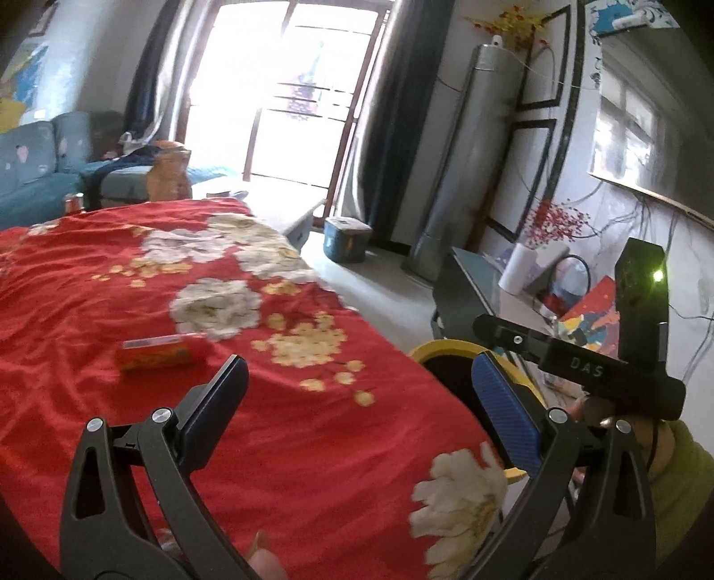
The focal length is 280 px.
nearer to lens (the yellow bin at pixel (439, 349) / the red wrapper at pixel (156, 352)): red wrapper
nearer to lens (the red floral cloth at pixel (290, 437) / pixel (440, 333)): red floral cloth at pixel (290, 437)
nearer to lens (pixel (454, 258) / pixel (216, 244)): pixel (216, 244)
nearer to lens (pixel (509, 120) / pixel (575, 251)): pixel (575, 251)
nearer to lens (pixel (298, 198) / pixel (296, 468)): pixel (296, 468)
distance from the red floral cloth at pixel (290, 437) to the yellow bin at pixel (439, 349) (mm): 315
